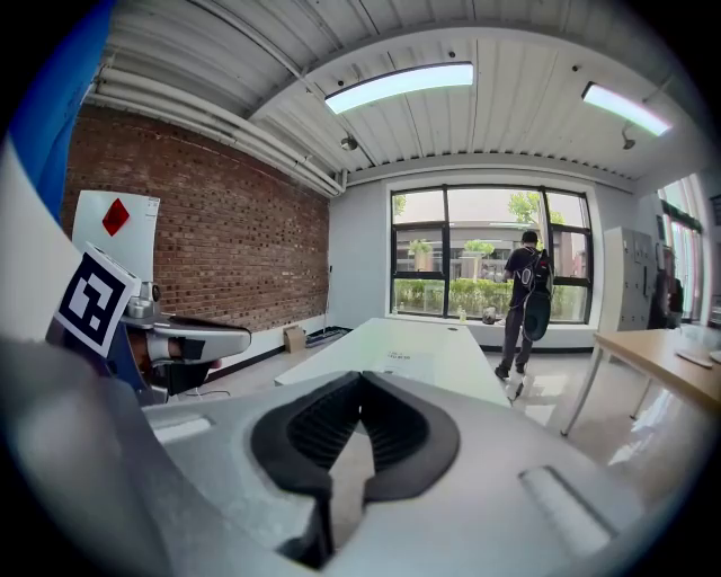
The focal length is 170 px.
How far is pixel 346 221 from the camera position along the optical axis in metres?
2.989

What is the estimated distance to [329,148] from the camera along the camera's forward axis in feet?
6.773

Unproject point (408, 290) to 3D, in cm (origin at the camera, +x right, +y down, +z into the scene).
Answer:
(81.0, 3.3, 285.6)

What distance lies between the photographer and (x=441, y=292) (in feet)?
8.568

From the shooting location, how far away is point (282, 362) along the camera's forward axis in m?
1.954

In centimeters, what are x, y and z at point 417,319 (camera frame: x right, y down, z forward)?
(89.6, 50.0, 261.3)

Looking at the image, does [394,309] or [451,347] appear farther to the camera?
[394,309]

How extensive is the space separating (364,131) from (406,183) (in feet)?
3.656

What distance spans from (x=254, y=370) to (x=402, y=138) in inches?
138.46

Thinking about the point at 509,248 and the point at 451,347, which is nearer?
the point at 451,347

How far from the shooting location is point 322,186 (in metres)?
2.506

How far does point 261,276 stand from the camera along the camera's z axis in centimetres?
194.5

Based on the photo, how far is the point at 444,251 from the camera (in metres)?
2.522

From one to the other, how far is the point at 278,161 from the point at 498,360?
393.5cm

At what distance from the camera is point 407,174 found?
7.996ft

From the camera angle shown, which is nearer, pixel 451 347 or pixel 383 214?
pixel 451 347

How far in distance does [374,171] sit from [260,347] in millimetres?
3211
